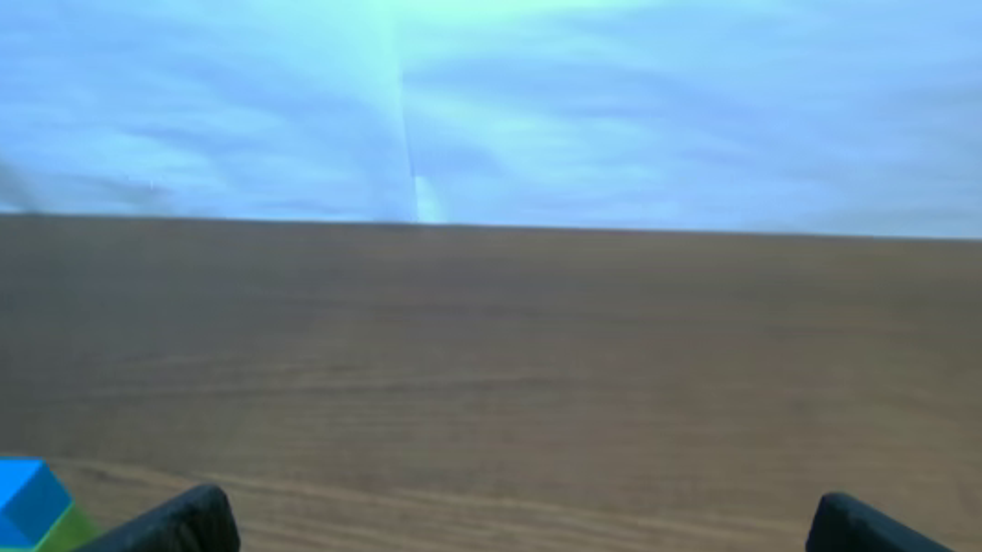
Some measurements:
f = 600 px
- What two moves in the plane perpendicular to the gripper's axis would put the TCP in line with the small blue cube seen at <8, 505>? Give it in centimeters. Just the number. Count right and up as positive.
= [-20.8, -10.0]
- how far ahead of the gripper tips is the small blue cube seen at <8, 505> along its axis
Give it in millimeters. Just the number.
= 103
